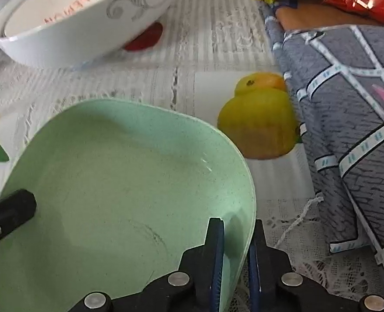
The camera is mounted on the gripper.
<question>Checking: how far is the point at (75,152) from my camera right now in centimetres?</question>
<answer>In this image, the depth of the point at (75,152) is roughly 17 centimetres.</answer>
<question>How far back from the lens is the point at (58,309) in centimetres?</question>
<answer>The point at (58,309) has a depth from the camera of 13 centimetres.</answer>
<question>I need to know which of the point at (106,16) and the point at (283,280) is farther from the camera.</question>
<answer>Of the point at (106,16) and the point at (283,280), the one farther from the camera is the point at (106,16).</answer>
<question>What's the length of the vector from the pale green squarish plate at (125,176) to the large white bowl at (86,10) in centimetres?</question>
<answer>Measured point to point, the pale green squarish plate at (125,176) and the large white bowl at (86,10) are 11 centimetres apart.</answer>
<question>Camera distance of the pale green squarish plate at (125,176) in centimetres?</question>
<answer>The pale green squarish plate at (125,176) lies at roughly 16 centimetres from the camera.</answer>
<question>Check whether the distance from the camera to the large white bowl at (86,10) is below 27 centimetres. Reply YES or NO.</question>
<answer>YES</answer>
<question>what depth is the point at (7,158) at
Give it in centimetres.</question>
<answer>Along the camera's viewing axis, the point at (7,158) is 18 centimetres out.</answer>
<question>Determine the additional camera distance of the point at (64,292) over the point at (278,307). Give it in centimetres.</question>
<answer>The depth of the point at (64,292) minus the depth of the point at (278,307) comes out to 7 centimetres.</answer>
